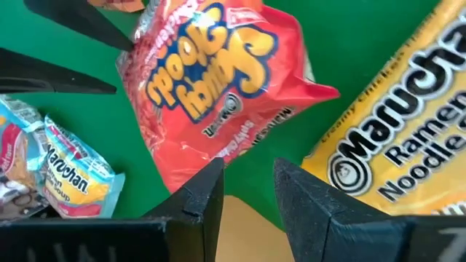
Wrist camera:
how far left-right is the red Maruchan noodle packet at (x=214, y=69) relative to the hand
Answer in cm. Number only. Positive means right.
-2.0
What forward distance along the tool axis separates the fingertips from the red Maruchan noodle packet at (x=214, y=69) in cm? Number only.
3.0
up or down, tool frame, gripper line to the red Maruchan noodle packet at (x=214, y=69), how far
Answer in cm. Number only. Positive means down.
-4.3
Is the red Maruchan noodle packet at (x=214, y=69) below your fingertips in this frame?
no
